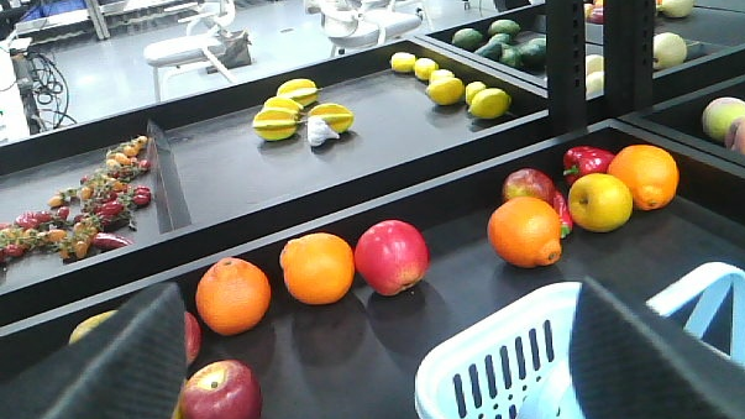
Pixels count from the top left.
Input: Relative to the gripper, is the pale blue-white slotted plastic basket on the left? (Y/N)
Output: N
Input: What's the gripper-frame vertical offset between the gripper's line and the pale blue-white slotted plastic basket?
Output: 303 millimetres down
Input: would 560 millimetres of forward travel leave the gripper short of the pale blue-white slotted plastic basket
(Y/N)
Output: N
